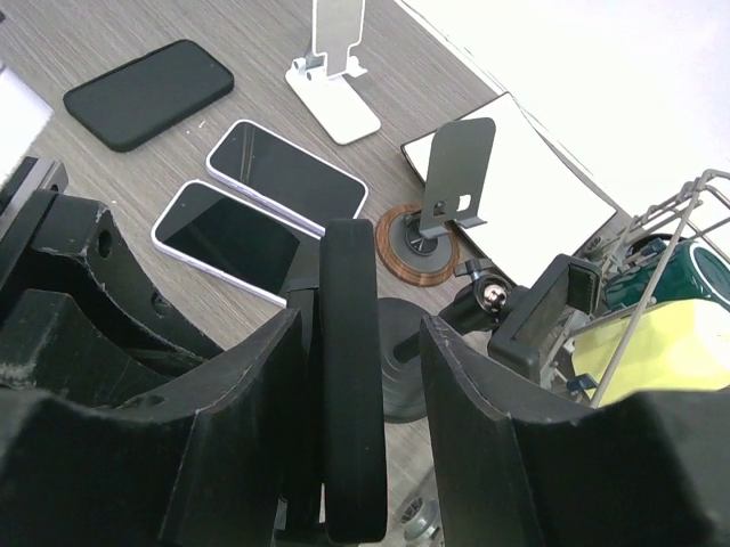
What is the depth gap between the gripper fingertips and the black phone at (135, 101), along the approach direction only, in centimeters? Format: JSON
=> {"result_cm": 30.7}
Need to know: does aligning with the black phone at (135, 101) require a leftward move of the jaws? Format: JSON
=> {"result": true}
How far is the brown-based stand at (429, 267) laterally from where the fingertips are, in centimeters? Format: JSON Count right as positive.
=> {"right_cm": 6.4}
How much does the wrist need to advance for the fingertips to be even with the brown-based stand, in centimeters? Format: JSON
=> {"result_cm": 21.0}
